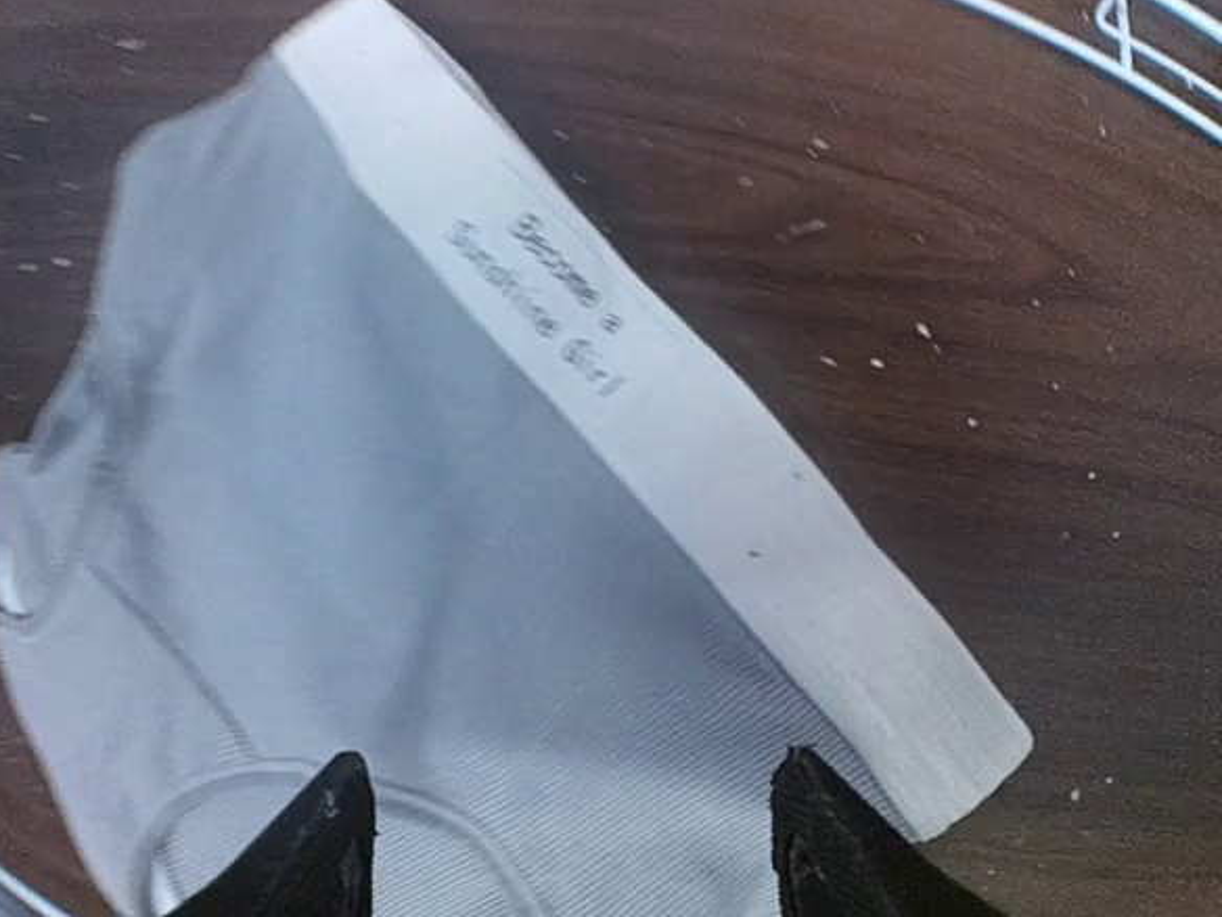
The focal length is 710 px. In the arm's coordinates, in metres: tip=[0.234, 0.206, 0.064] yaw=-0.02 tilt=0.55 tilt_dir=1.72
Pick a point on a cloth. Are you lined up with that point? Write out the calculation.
Cloth: pixel (381, 476)
Where the gripper would land: (602, 682)
Offset right in the picture ≈ -0.055 m
Offset up in the picture ≈ 0.050 m
Picture right, in the arm's axes = (cos(yaw), sin(yaw)) = (cos(-0.02), sin(-0.02)) = (1.000, -0.020)
Picture up, in the arm's axes = (-sin(yaw), cos(yaw)) = (0.020, 1.000)
Move = offset right × picture right + offset up × picture up = -0.055 × (1.000, -0.020) + 0.050 × (0.020, 1.000) = (-0.054, 0.051) m
Goal = tip + move = (0.234, 0.206) + (-0.054, 0.051) = (0.180, 0.257) m
Length of the move = √((-0.054)² + 0.051²) = 0.074 m
Lined up (within 0.02 m)? 0.074 ≥ 0.02, so no
